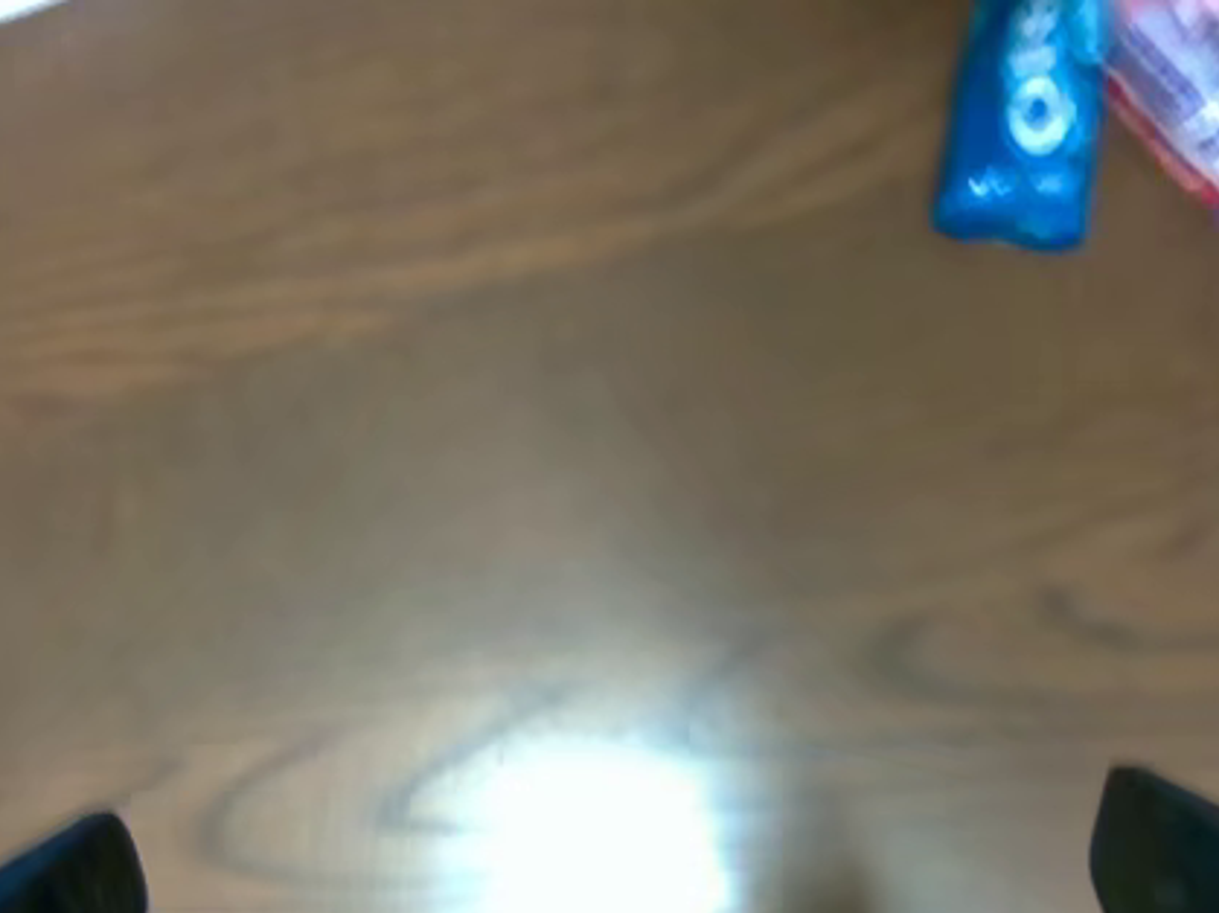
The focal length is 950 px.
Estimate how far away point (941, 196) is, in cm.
38.5
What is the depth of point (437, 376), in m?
0.429
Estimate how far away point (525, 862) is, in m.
0.437
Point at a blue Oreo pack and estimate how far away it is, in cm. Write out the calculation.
Location: (1025, 100)
Edge pixels: (953, 109), (1097, 128)
Apparent span = √((1097 - 953)² + (128 - 109)²) = 145 px
Real span ≈ 5.4 cm
Depth = focal length · real span / apparent span = 950 · 5.4 / 145 = 35.4 cm
